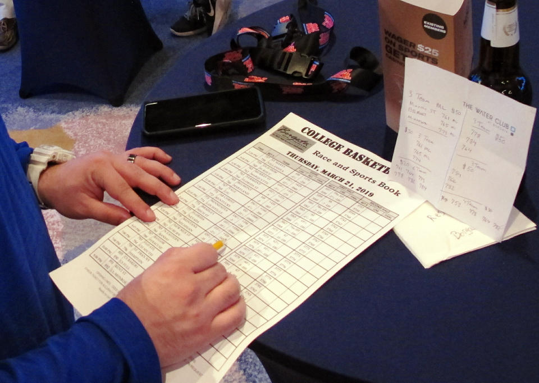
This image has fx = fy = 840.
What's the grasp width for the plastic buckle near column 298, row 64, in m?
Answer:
0.029 m.
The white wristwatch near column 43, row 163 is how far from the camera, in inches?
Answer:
37.4 in.
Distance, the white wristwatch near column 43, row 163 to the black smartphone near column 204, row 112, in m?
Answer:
0.193 m.
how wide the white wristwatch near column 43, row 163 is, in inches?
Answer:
1.5 in.
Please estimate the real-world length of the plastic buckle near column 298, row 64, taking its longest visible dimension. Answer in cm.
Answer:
5.4 cm.
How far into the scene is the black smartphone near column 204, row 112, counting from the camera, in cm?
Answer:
98.5 cm.
